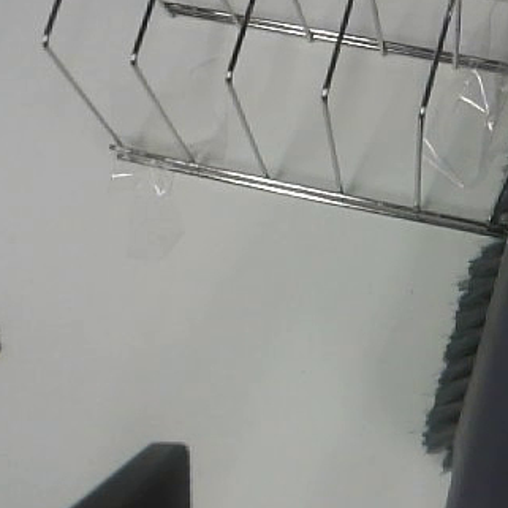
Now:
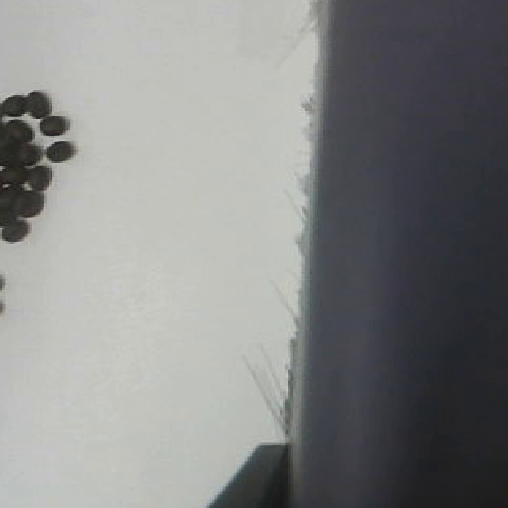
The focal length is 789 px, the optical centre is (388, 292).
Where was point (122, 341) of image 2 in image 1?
[36, 504]
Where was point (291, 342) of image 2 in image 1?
hidden
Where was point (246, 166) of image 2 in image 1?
[137, 348]
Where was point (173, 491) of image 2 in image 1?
out of view
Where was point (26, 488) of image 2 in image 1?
out of view
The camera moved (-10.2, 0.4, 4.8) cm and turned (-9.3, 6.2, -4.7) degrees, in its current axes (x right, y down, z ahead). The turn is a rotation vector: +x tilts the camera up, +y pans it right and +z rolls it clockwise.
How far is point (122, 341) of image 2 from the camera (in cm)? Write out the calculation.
In image 1: (36, 504)
Lens distortion: small
Without the rotation = (36, 504) rotated by (9.3, -6.2, 4.7) degrees = (-72, 346)
Shift in x = -72 - 122 = -194 px
Pixels from centre = -72 - 388 = -460 px
Depth = (focal length × move right - pixels from centre × move ahead) / shift = (789 × (-10.2) - (-460) × 4.8) / (-194) = (-8047.8 - (-2208)) / (-194) = -5839.8 / (-194) = 30.1 cm
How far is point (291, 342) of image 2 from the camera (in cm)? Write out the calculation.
In image 1: hidden, so can't triangulate
Depth by eye ≈ 31.1 cm
